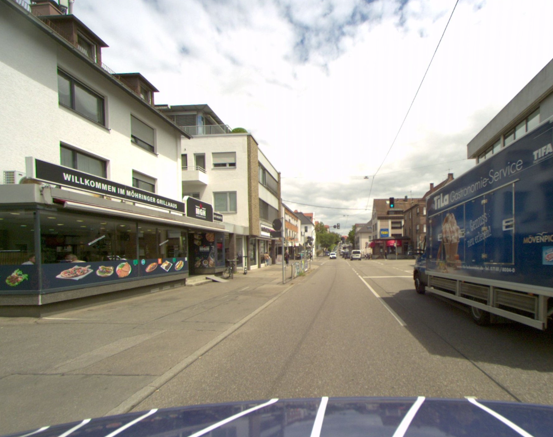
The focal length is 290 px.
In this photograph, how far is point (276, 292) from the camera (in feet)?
38.3

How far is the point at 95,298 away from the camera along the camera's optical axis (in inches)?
347

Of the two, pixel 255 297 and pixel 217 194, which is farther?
pixel 217 194

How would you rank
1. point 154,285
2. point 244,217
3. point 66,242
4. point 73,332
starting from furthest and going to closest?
point 244,217 → point 66,242 → point 154,285 → point 73,332

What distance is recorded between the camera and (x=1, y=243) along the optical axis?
13.8m

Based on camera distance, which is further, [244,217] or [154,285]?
[244,217]

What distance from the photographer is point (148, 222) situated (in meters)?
10.7

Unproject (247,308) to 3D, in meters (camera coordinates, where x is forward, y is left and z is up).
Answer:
(8.58, 0.81, -2.72)

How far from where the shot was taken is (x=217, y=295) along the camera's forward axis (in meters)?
11.4

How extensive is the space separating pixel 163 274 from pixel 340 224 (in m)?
41.4

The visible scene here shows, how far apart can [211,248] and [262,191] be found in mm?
11865

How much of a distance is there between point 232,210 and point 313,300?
50.7 feet

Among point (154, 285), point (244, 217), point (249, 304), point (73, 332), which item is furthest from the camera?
point (244, 217)

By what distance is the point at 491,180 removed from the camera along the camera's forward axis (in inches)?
179

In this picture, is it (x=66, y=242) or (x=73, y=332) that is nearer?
(x=73, y=332)

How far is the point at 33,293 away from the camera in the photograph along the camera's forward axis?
741cm

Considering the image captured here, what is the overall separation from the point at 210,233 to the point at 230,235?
4869mm

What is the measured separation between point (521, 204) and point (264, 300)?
26.4 ft

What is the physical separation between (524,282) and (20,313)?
10254 mm

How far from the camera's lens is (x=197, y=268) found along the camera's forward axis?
16.6m

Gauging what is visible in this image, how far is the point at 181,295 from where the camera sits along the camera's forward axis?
11.8 meters

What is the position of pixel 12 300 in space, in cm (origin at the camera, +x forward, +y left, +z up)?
(743, 587, -194)

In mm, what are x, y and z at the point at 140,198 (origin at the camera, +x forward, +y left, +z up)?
(11257, 4637, 621)
